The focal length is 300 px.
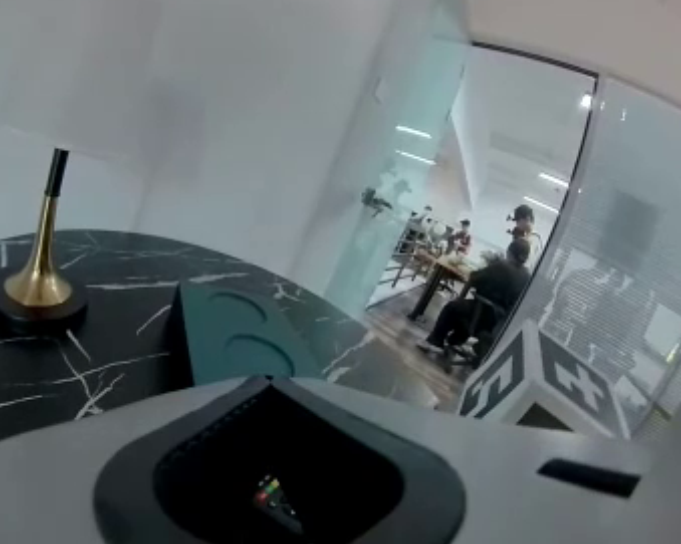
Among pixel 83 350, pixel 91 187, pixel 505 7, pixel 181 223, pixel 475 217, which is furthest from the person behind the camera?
pixel 475 217

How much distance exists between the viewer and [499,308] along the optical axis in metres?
2.603

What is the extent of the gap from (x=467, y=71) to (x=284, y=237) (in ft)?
6.660

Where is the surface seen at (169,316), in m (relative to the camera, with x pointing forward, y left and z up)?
(0.396, 0.245, -0.071)

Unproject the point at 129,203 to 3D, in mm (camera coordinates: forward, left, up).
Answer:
(532, 447, 140)

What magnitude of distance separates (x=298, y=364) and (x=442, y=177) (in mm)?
3101

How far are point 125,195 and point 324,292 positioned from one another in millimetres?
987

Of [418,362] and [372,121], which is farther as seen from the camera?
[418,362]

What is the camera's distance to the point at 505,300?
2.661 m

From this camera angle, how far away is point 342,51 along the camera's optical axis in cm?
86.2

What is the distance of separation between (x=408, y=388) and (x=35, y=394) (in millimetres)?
541

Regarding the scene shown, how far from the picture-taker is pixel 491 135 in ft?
8.018

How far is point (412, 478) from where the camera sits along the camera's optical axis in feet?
0.187

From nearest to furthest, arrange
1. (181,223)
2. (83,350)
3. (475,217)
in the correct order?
1. (83,350)
2. (181,223)
3. (475,217)

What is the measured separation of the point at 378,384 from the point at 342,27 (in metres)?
1.014

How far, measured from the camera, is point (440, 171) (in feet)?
9.919

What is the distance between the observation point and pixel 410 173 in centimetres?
169.4

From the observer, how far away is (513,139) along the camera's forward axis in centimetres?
235.7

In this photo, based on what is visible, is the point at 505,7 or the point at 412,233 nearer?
the point at 505,7

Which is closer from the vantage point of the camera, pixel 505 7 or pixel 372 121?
pixel 372 121

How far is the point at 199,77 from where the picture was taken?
52.3cm

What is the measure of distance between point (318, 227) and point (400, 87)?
764 millimetres

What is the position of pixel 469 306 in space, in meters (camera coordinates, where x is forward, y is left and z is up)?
(2.803, -1.172, -0.320)
